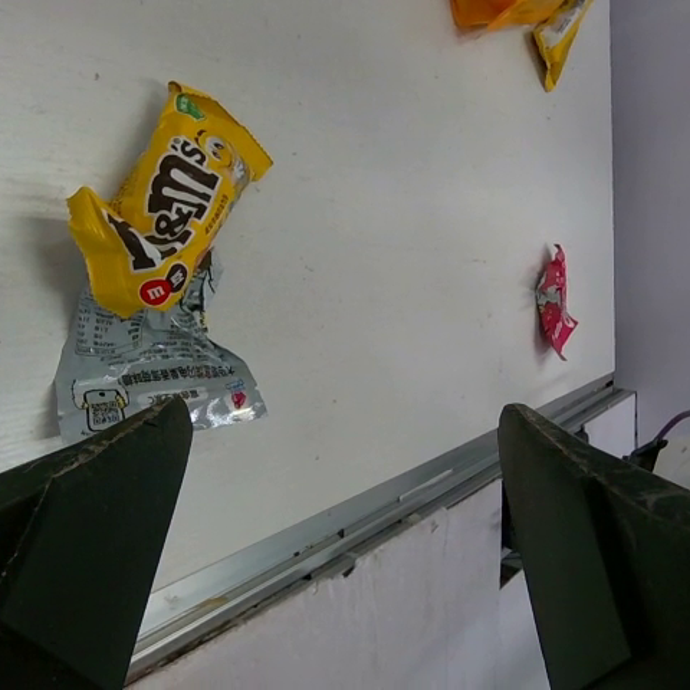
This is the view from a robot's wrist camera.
- distance from fingertips to the yellow packet at (164, 194): 14.3 cm
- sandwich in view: N
